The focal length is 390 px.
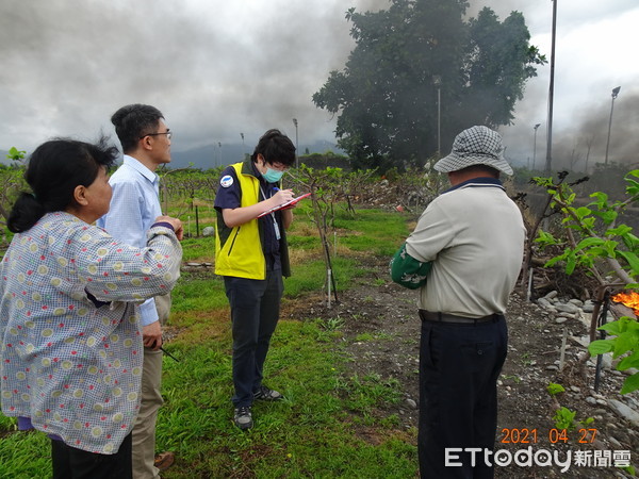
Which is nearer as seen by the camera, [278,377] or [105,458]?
[105,458]

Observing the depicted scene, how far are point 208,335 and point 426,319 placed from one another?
322 cm

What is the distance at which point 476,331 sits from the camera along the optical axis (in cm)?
178

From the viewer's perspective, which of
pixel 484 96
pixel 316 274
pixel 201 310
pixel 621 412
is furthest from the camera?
pixel 484 96

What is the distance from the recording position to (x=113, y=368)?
4.50ft

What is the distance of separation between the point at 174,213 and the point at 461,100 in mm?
20164

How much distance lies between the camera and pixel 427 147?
27.4 m

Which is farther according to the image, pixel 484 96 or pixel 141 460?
pixel 484 96

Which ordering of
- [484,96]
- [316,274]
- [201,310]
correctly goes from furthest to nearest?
[484,96] → [316,274] → [201,310]

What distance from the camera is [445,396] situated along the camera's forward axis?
1792 millimetres

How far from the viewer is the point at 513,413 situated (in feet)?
9.91

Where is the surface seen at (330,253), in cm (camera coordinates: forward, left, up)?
(842, -24, -31)

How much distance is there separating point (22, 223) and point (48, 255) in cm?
15

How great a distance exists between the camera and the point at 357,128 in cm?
2747

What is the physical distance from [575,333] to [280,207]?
405 cm

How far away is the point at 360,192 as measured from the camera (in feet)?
66.9

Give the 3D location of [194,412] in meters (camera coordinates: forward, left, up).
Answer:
(2.95, 0.95, -1.31)

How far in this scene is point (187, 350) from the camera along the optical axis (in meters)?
4.10

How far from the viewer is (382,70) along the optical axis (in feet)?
84.5

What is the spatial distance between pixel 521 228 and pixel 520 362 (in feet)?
8.38

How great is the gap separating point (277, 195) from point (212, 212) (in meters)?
16.4

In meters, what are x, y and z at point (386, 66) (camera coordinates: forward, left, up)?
(25.52, -4.37, 11.35)

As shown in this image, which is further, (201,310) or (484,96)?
(484,96)
